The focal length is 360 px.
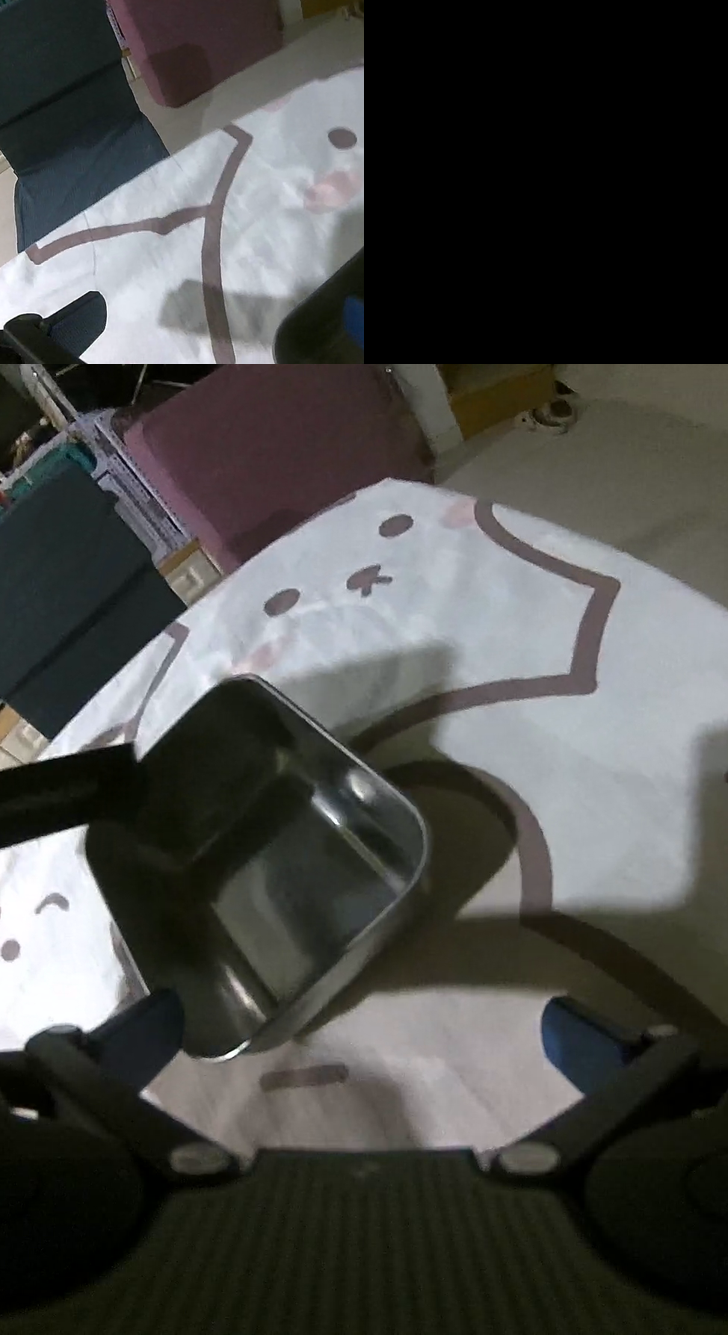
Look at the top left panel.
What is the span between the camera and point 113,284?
0.23m

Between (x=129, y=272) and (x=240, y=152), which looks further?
(x=240, y=152)

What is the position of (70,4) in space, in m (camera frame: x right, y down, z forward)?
(-0.248, -0.381, 0.681)

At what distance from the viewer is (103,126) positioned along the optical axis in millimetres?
912

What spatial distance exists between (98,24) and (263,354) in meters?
0.76

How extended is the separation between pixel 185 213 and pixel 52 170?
2.387 feet

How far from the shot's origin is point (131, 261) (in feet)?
0.79

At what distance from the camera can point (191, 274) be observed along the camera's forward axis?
22.2 centimetres

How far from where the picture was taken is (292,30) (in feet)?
6.48

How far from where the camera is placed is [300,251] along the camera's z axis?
8.30 inches

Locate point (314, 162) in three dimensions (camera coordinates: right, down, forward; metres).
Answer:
(0.097, -0.015, 0.255)

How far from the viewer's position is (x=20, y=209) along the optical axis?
32.98 inches

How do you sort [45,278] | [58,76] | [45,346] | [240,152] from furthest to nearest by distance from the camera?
[58,76] → [240,152] → [45,278] → [45,346]

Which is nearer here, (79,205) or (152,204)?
(152,204)

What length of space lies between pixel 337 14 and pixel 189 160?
229.0 centimetres

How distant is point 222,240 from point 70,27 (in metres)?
0.67

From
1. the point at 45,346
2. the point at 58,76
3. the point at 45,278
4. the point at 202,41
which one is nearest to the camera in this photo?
the point at 45,346

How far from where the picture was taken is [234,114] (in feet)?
5.08

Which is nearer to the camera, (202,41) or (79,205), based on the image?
(79,205)

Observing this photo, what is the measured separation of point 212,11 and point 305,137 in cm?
148.7

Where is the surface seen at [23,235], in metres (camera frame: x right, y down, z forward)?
(-0.373, 0.117, 0.777)

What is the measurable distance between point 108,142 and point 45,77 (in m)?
0.23

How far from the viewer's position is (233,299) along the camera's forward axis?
0.665 ft
